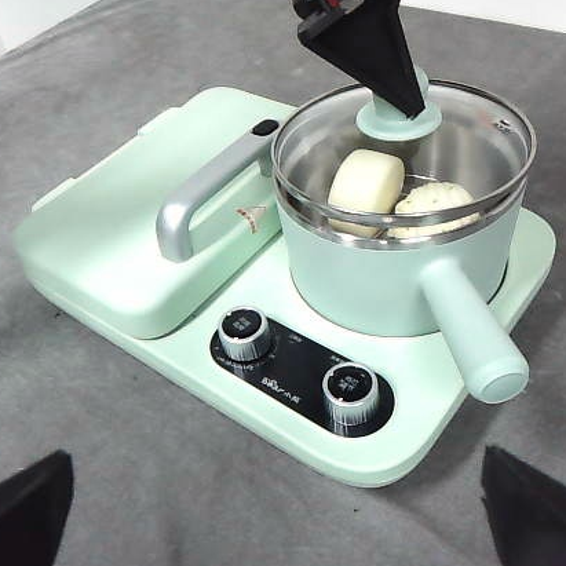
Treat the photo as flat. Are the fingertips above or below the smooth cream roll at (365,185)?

below

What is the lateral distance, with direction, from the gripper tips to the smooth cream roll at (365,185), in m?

right 0.057 m

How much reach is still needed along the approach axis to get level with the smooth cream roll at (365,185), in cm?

30.4 cm

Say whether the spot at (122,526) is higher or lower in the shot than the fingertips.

lower

